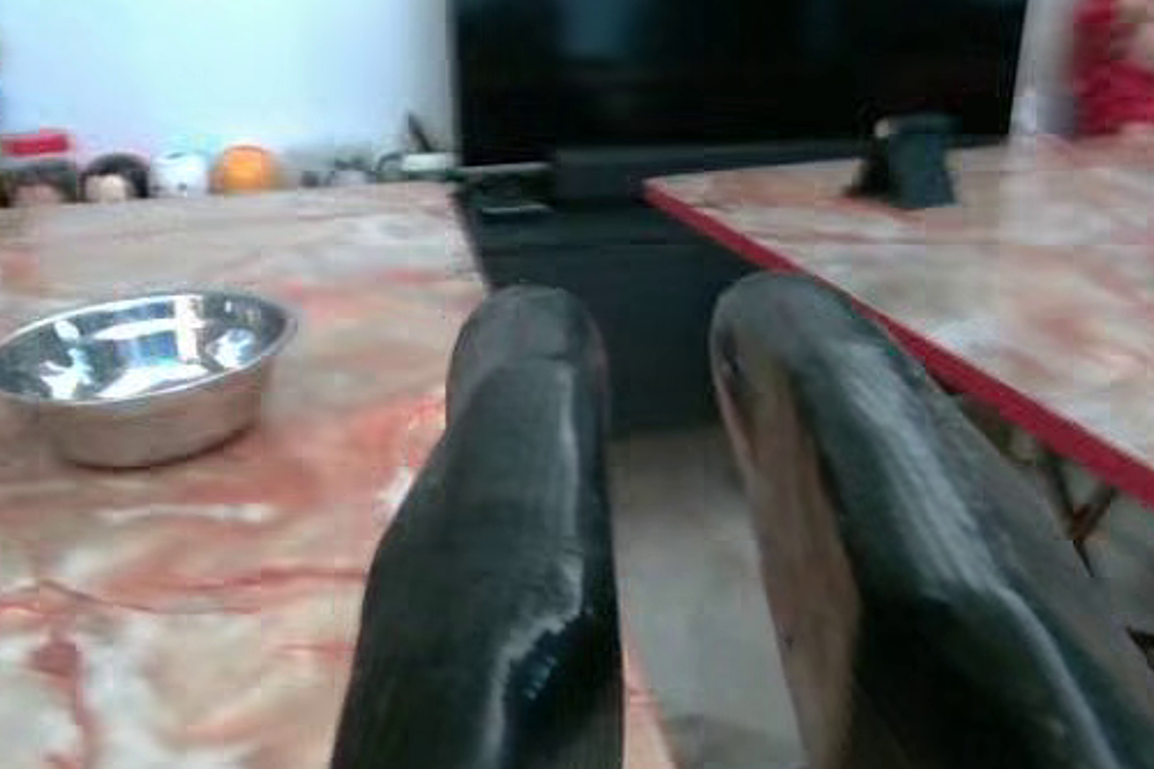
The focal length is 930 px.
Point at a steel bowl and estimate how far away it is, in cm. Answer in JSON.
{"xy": [132, 368], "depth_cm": 46.1}
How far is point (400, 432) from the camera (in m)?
0.430
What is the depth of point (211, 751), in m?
0.252
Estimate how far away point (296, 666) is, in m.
0.282
